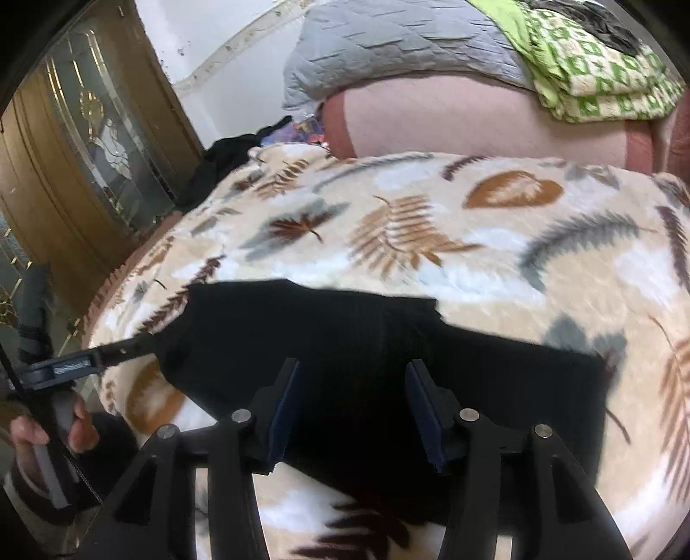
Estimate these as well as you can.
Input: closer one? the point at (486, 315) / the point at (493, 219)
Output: point at (486, 315)
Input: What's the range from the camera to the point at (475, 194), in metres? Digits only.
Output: 0.311
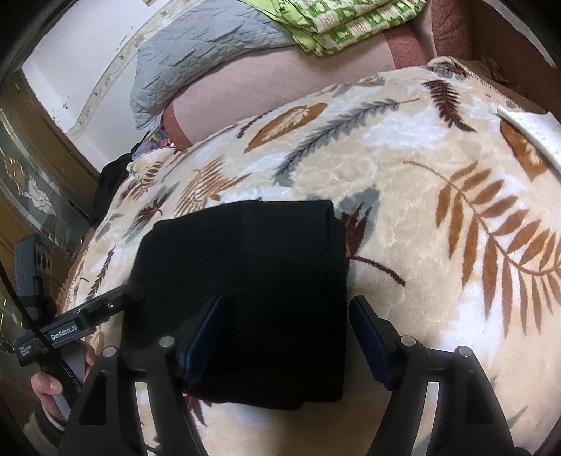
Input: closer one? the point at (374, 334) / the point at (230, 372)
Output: point at (374, 334)
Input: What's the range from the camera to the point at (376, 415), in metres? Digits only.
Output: 0.086
